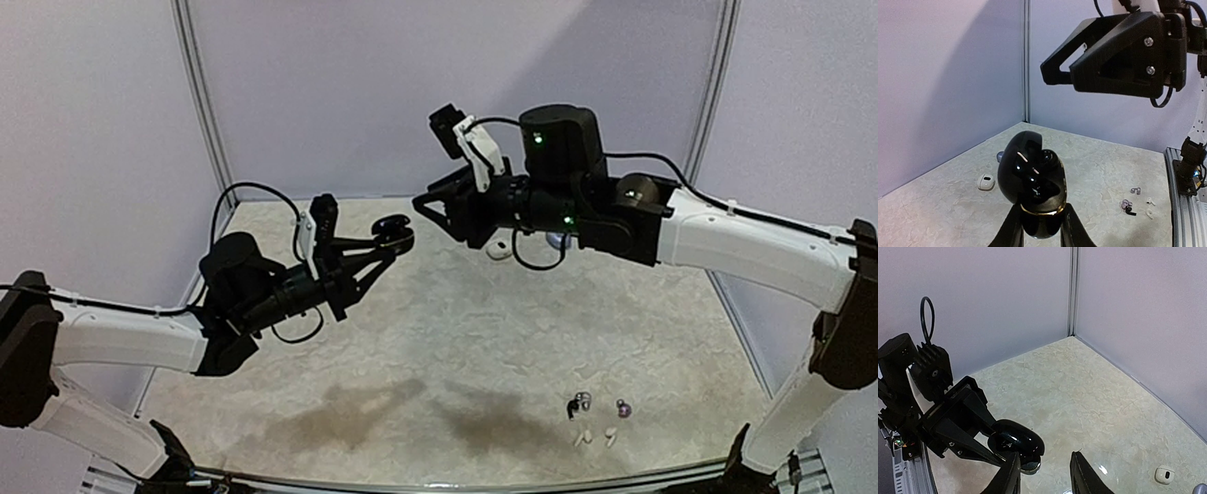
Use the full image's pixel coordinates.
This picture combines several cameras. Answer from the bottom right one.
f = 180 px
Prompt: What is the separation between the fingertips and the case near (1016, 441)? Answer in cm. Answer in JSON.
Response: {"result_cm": 5.3}

